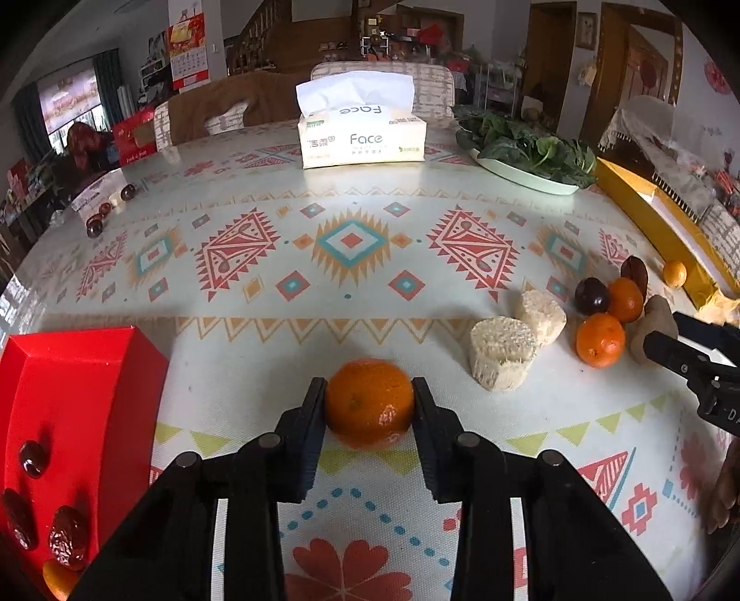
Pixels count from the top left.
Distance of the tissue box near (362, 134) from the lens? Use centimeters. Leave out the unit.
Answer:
25.9
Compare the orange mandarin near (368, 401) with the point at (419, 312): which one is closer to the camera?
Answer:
orange mandarin near (368, 401)
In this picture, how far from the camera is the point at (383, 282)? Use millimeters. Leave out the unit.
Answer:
176
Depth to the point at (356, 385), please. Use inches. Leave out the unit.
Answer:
3.9
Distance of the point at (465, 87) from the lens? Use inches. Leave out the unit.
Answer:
76.4
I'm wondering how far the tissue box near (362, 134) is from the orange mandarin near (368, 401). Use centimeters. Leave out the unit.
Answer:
27.3
